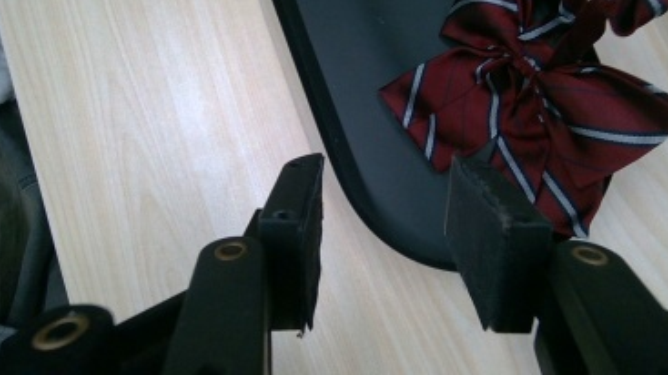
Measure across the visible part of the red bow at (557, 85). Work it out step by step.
True size ~ 12.2 cm
Edges: (454, 6), (643, 152)
Apparent size = sqrt((643 - 454)**2 + (152 - 6)**2) = 239 px
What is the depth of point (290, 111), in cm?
25.5
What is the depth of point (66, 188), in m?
0.264
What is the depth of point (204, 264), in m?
0.067
